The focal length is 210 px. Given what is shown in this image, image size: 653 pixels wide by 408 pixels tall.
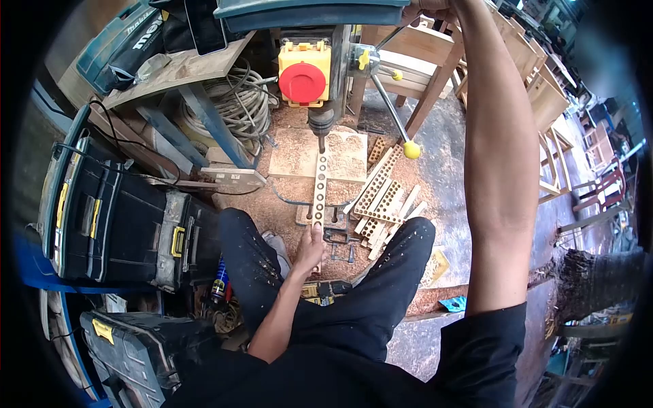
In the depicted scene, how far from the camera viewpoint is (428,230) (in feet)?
1.759

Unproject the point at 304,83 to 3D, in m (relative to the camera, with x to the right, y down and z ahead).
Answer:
(-0.025, -0.098, 0.158)

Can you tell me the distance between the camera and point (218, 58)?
0.327 m

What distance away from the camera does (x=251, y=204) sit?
3.149 ft

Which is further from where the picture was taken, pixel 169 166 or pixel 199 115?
pixel 169 166

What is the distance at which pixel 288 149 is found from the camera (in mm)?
534

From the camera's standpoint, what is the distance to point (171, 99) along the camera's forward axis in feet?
2.165

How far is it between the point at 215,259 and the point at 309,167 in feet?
1.936

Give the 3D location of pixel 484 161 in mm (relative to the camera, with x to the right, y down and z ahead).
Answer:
(128, -32, 143)

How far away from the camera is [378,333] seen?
440 millimetres

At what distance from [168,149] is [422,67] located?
1.241 meters

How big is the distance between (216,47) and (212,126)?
0.289 m

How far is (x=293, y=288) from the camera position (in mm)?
386

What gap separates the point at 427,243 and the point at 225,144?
74.4cm

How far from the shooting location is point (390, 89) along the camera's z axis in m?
0.744

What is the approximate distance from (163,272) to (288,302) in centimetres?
45.4

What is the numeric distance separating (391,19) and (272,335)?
501 millimetres

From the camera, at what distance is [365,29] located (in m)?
0.460

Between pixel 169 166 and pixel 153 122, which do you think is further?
pixel 169 166

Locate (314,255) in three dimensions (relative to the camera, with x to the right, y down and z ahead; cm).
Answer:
(-4.1, 11.7, 42.0)
